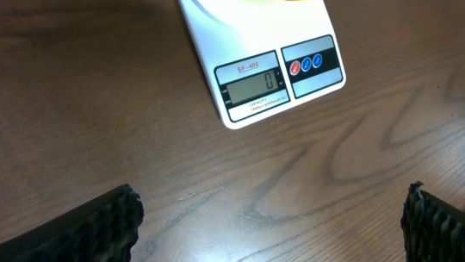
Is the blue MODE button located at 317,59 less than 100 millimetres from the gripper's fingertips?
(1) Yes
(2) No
2
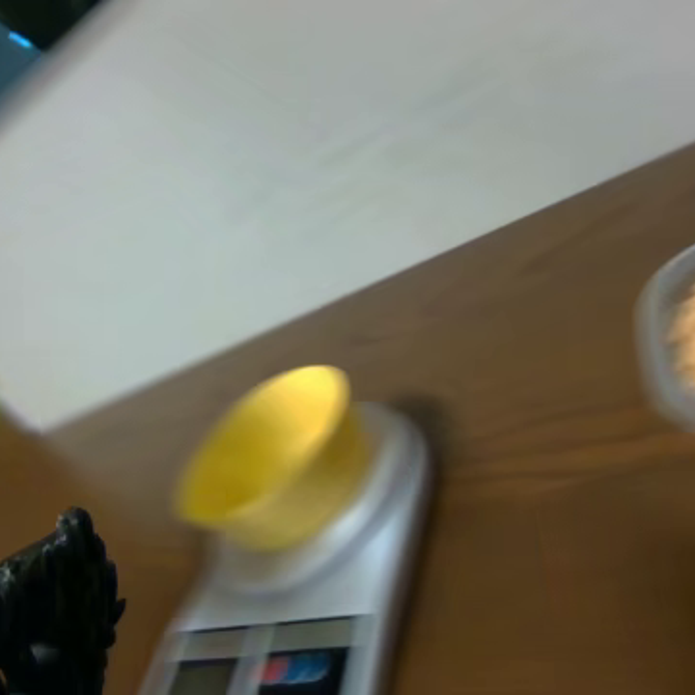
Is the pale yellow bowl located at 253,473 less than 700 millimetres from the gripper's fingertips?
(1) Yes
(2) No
1
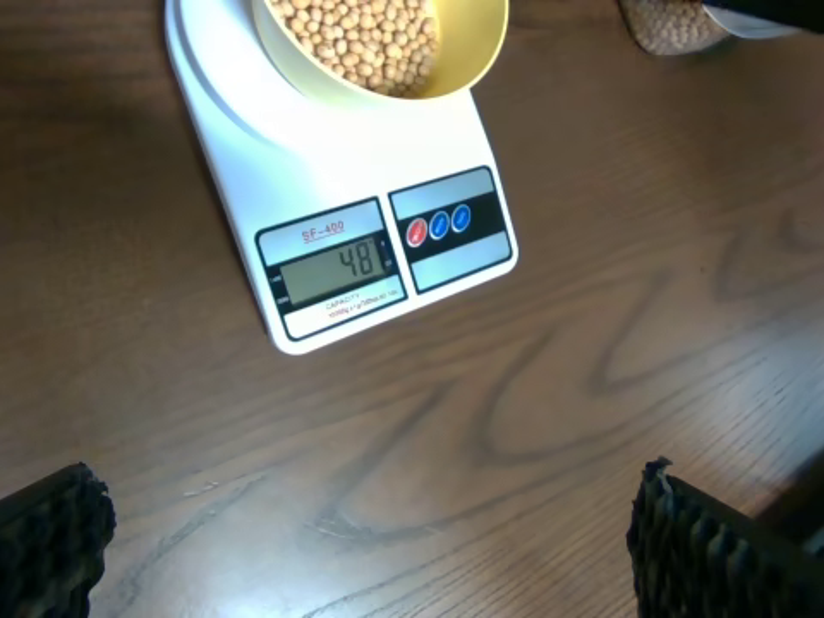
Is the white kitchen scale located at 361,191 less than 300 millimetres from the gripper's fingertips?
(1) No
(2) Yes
2
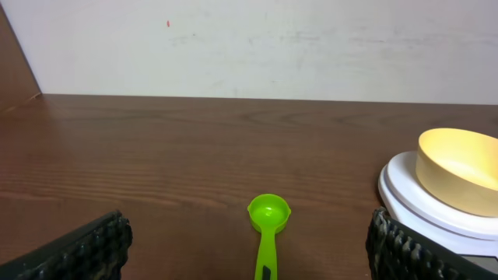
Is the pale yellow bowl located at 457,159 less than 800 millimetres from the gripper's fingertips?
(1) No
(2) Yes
2
